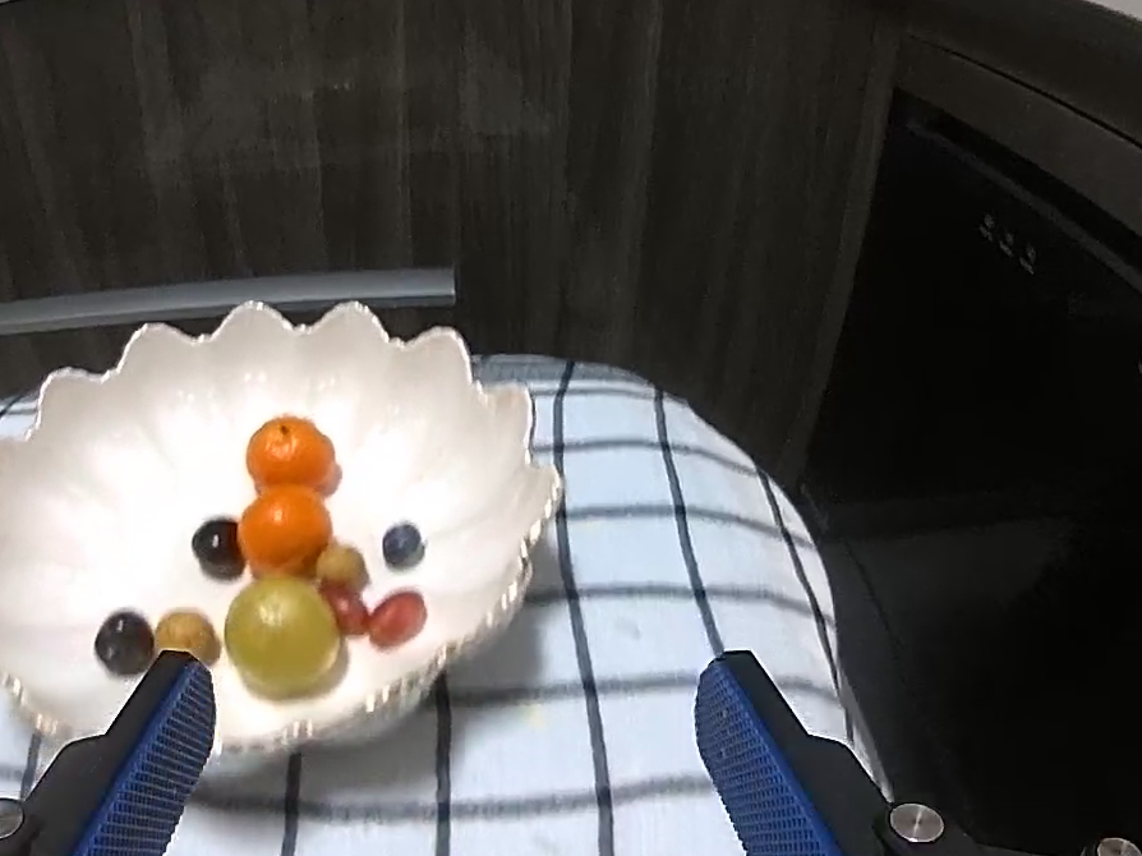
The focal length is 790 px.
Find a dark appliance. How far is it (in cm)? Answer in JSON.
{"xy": [1080, 507], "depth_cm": 41.0}
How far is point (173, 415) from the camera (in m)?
0.426
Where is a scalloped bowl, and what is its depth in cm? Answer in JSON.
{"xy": [93, 501], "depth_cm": 38.8}
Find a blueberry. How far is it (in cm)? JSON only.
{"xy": [397, 547], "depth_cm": 36.3}
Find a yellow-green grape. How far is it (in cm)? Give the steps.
Pixel: (285, 645)
Edge pixels: (225, 637), (340, 637)
Size in the image = 340 - 225 = 115 px
Real size ≈ 4.6 cm
Depth = focal length × real size / size in the image = 790 × 4.6 / 115 = 31.6 cm
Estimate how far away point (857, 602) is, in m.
0.738
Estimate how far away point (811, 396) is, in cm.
81.3
